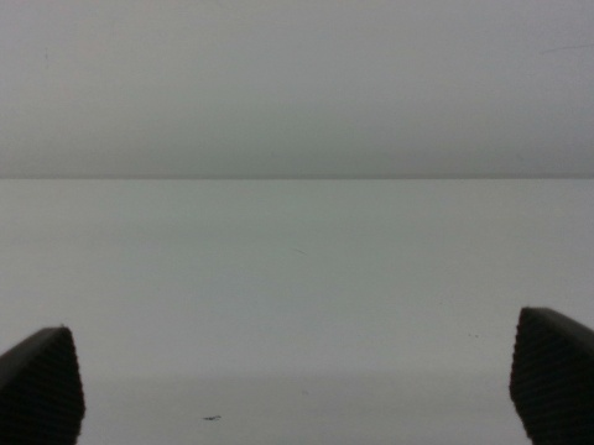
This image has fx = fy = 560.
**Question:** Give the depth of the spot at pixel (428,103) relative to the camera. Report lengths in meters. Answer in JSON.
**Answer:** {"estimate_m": 0.615}

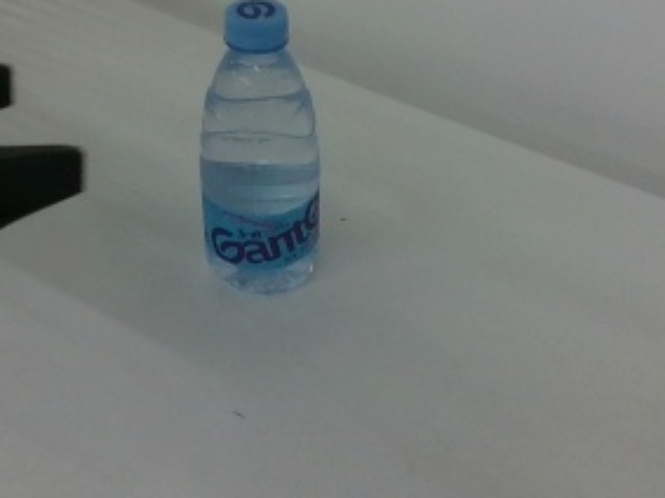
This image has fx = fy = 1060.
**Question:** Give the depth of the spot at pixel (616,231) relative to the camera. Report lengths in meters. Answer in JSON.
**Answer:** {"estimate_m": 0.672}

